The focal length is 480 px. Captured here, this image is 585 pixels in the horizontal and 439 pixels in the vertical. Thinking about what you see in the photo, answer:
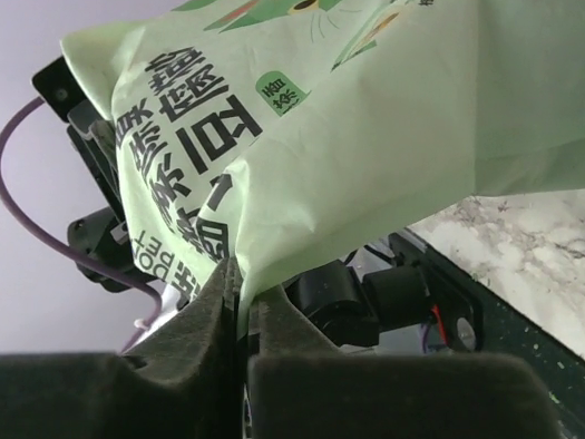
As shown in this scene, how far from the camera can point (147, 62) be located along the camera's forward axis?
19.6cm

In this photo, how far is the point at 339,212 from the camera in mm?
116

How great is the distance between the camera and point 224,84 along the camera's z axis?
170 mm

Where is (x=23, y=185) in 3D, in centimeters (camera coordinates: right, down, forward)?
(-39.7, -5.0, 69.1)

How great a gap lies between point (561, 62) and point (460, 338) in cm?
36.5

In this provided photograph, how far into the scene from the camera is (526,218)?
0.32 m

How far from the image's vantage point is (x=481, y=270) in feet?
1.31

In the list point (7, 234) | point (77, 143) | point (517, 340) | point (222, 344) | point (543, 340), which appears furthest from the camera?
point (7, 234)

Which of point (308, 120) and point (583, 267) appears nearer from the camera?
point (308, 120)

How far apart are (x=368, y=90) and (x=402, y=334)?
517mm

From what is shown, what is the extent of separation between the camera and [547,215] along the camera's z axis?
301mm

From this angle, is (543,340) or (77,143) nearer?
(77,143)

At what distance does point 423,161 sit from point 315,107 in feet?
0.10

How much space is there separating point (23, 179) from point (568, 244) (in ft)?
2.26

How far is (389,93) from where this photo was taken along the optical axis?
0.405 feet

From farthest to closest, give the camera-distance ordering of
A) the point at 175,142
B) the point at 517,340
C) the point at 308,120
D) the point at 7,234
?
the point at 7,234, the point at 517,340, the point at 175,142, the point at 308,120

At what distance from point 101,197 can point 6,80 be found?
0.21 metres

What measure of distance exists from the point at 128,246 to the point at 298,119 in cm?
28.9

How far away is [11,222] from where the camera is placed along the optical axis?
70.3 centimetres

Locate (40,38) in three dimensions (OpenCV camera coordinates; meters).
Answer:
(-0.347, -0.250, 0.640)

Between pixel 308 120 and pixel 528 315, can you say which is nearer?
pixel 308 120

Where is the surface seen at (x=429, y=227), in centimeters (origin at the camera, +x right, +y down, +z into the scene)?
(13.5, 0.8, 48.8)

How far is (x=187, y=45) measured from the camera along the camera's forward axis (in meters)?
0.20
